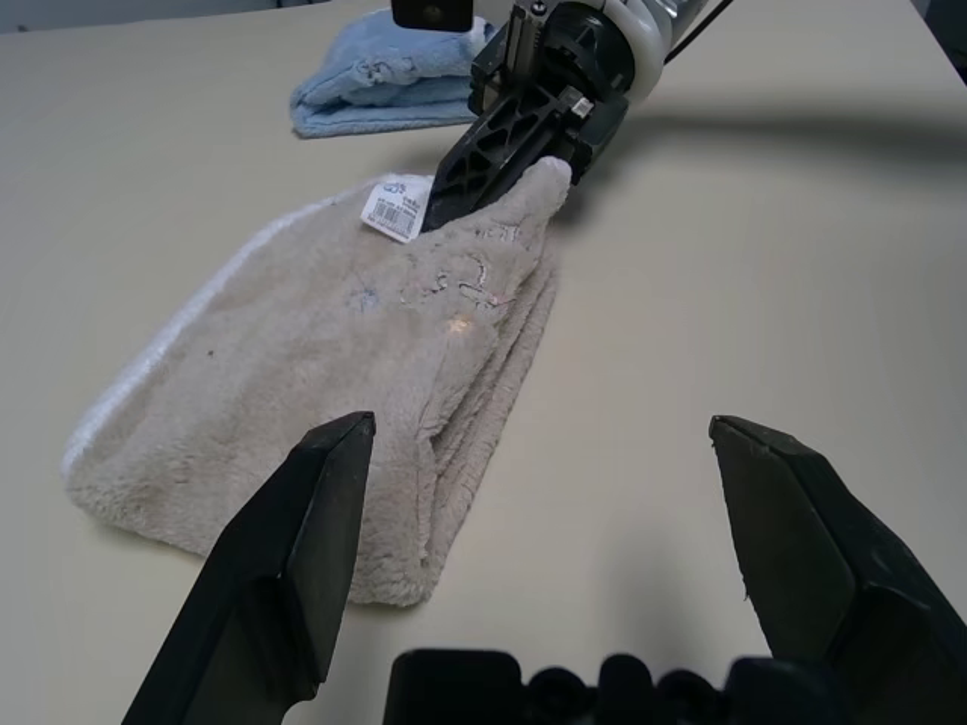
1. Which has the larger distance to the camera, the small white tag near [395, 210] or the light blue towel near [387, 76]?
light blue towel
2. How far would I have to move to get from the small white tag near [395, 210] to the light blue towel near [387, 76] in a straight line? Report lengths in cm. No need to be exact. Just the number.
19
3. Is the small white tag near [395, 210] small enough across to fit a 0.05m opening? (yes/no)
Yes
